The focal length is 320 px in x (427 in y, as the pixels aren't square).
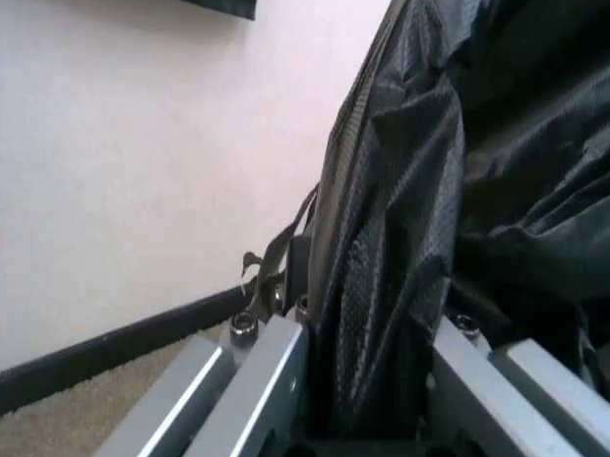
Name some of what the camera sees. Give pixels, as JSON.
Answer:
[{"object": "bag", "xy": [405, 235]}]

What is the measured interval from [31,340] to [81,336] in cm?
5.4

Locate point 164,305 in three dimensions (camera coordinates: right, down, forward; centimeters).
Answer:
(-22.7, 9.4, 51.4)

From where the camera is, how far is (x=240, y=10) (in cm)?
38.0

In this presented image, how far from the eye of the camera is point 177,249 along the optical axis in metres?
0.486

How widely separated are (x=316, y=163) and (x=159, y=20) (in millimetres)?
338

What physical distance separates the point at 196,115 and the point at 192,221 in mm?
126

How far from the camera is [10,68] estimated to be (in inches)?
11.10

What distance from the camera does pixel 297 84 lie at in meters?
0.510

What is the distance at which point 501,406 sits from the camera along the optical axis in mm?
63

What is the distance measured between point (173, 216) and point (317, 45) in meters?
0.296

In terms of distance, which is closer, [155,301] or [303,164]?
[155,301]

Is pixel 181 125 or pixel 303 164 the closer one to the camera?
pixel 181 125

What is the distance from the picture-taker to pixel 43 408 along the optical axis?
418 millimetres

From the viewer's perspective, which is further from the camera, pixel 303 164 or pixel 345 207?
pixel 303 164

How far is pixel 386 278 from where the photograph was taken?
8.2cm

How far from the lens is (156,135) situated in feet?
1.293

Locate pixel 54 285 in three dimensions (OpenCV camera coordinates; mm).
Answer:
(-305, 52, 383)
